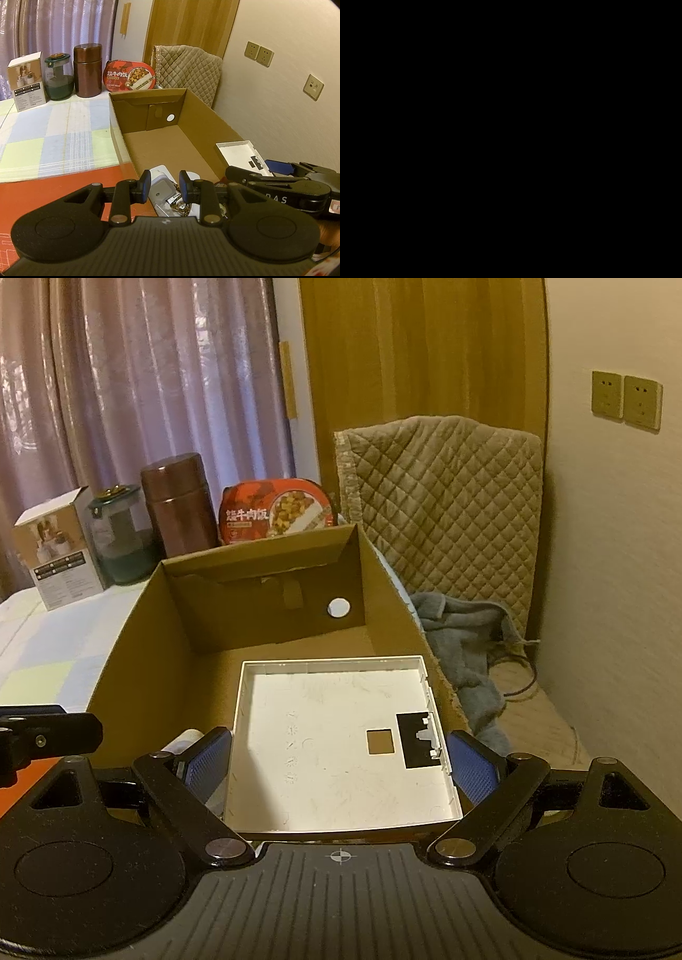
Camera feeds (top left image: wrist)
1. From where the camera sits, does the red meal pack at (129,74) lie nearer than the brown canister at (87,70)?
No
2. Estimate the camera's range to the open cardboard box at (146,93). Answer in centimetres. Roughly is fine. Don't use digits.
Thirty-eight centimetres
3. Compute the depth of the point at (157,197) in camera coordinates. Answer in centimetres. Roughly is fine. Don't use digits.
Twenty-six centimetres
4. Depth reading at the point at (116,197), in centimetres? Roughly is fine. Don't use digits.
Eight centimetres
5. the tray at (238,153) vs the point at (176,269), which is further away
The tray at (238,153)
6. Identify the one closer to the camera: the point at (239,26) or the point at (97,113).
The point at (97,113)
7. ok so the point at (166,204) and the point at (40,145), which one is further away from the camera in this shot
The point at (40,145)
